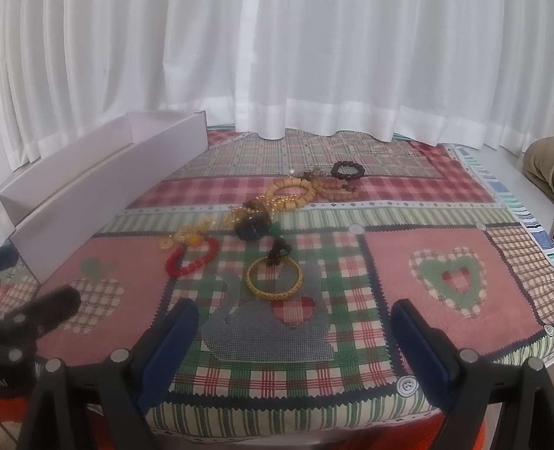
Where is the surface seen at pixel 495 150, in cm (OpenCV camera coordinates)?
(80.5, -27.9, 70.6)

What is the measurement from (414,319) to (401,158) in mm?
574

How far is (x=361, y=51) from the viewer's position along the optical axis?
1.838 ft

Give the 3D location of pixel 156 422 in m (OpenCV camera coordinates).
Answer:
(-0.115, 0.181, 0.176)

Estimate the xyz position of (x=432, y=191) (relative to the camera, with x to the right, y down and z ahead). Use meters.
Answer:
(0.306, -0.067, 0.458)

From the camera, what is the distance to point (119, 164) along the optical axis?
1.287 feet

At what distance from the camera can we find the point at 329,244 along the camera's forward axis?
0.351 m

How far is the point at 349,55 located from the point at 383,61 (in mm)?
91

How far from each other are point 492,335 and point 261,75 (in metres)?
0.680

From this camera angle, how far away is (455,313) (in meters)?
0.249

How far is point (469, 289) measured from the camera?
27.1 cm

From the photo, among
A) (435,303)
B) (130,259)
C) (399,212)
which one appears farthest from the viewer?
(399,212)

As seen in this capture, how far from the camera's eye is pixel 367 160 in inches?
21.89

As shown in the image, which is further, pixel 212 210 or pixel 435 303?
pixel 212 210

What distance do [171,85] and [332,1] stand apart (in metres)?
0.480

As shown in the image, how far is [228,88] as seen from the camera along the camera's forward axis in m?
0.687

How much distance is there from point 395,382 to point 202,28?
83.8cm

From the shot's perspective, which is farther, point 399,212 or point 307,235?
point 399,212

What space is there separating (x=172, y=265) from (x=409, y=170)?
1.660ft

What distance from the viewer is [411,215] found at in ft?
1.307

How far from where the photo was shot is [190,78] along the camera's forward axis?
25.04 inches

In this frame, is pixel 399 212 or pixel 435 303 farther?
pixel 399 212

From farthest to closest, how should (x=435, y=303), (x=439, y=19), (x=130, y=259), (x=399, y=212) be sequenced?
(x=439, y=19), (x=399, y=212), (x=130, y=259), (x=435, y=303)
